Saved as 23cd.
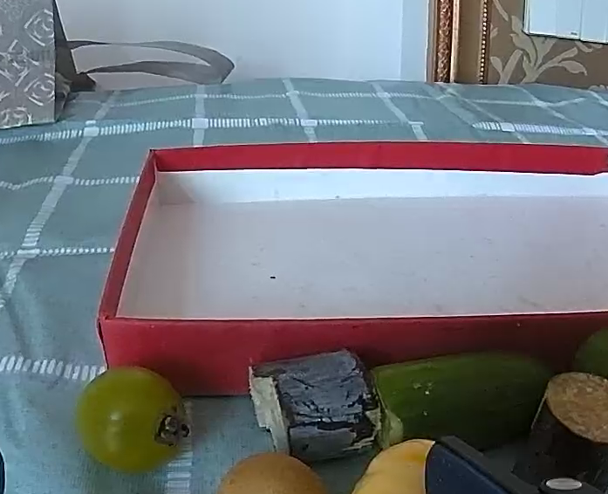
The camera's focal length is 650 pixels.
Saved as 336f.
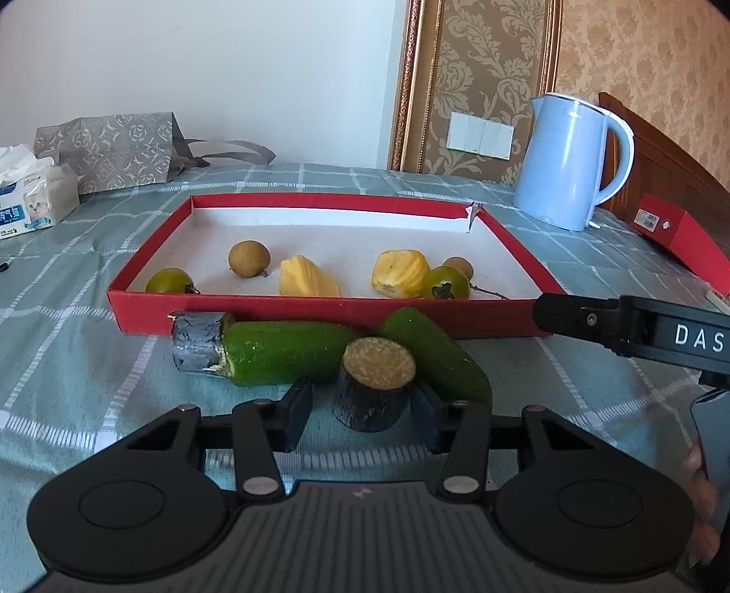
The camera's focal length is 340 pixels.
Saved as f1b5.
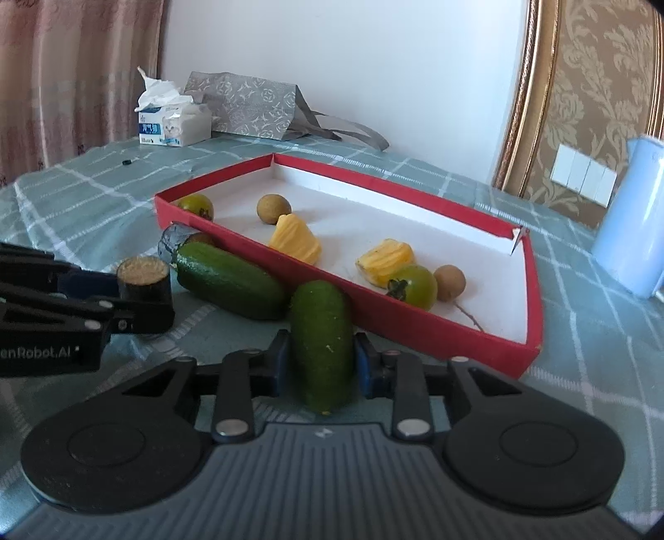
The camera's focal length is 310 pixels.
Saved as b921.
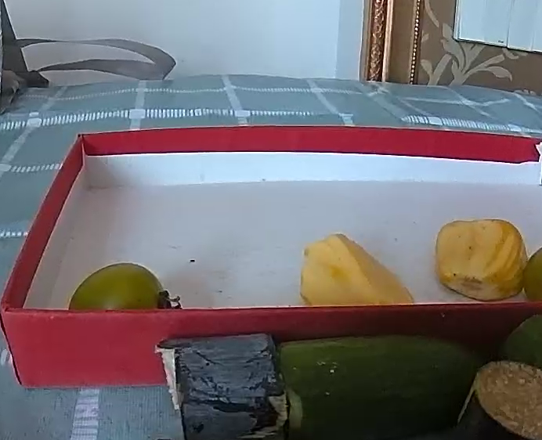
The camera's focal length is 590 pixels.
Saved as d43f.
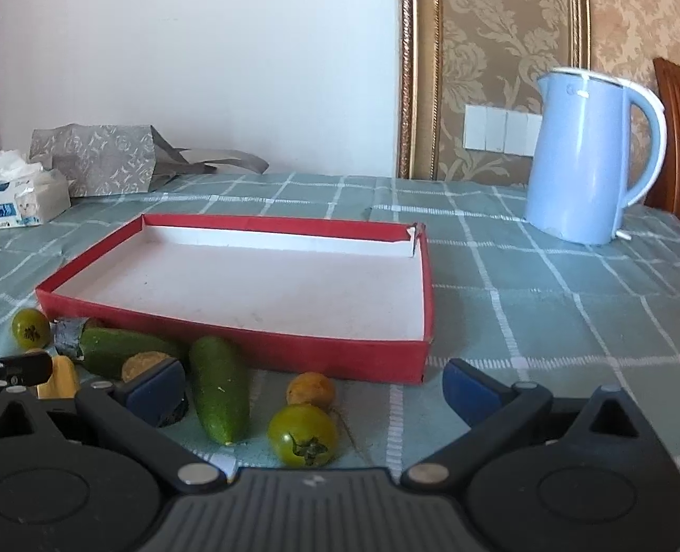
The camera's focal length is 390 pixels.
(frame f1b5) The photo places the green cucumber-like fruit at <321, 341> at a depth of 0.130 m.
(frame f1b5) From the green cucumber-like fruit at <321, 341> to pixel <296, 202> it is 0.228 m.
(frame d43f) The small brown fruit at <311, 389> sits 0.209 m from the camera.
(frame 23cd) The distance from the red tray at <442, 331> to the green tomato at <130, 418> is 0.108 m.
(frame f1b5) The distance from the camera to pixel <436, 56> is 0.603 m.
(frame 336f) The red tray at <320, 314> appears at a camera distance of 0.186 m.
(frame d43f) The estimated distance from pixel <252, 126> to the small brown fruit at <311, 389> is 0.757 m.
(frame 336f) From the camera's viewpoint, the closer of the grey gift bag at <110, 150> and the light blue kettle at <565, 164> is the grey gift bag.
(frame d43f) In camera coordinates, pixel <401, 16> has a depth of 0.615 m.
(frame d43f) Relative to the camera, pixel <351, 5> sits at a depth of 0.687 m.
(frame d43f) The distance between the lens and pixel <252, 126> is 0.825 m.
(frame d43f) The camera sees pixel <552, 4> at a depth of 0.562 m.
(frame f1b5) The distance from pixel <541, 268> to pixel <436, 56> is 0.605 m.
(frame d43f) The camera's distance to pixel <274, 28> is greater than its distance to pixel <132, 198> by 0.140 m.
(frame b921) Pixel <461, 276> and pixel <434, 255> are 0.038 m apart.
